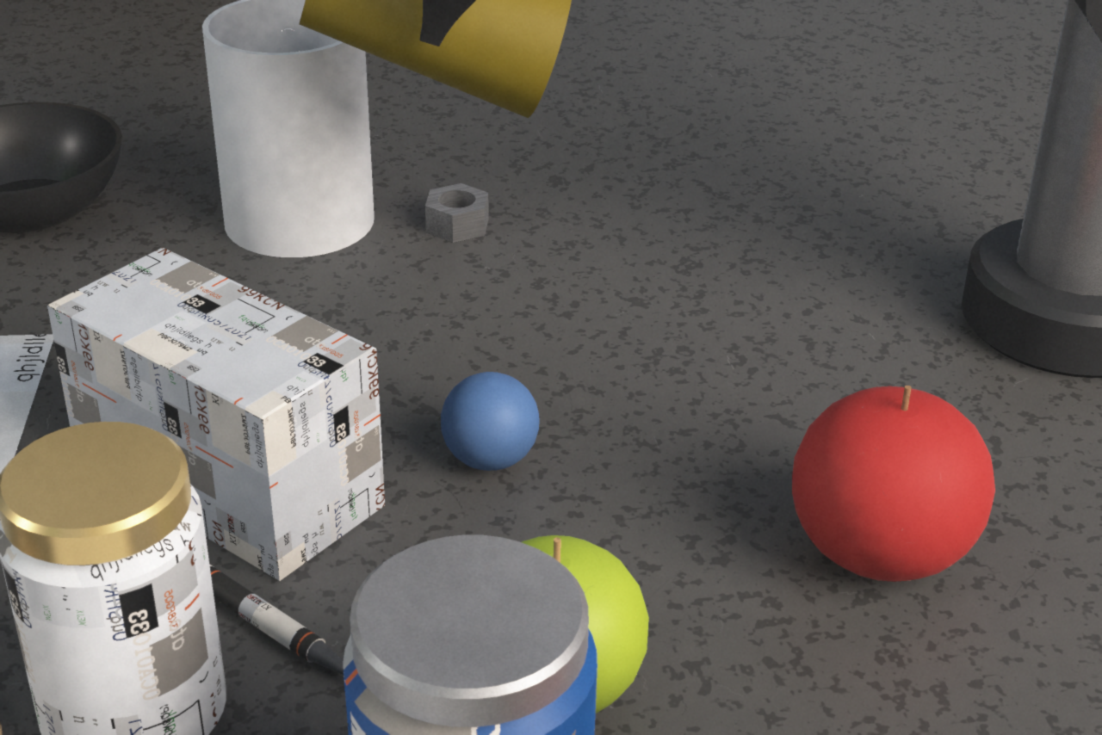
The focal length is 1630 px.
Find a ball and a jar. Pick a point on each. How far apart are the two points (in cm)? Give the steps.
Ball: pixel (490, 421), depth ≈ 68.3 cm
Jar: pixel (470, 644), depth ≈ 46.4 cm
Difference in the image plane ≈ 5.6 cm
Depth difference = 68.3 - 46.4 = 21.9 cm
Total distance = √(difference in the image plane² + depth difference²) = √(5.6² + 21.9²) = 22.6 cm
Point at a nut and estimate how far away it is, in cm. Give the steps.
Pixel: (456, 213)
Edges: (425, 213), (487, 213)
Size in pixels = 487 - 425 = 62 px
Real size ≈ 3.3 cm
Distance from the camera = focal length × real size / size in pixels = 1630 × 3.3 / 62 = 86.8 cm
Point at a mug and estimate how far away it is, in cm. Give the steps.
Pixel: (288, 131)
Edges: (214, 135), (369, 117)
Size in pixels = √((369 - 214)² + (135 - 117)²) = 156 px
Real size ≈ 8.0 cm
Distance from the camera = focal length × real size / size in pixels = 1630 × 8.0 / 156 = 83.6 cm
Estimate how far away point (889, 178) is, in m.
0.946
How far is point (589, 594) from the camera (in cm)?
55.9
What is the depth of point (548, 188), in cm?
93.0
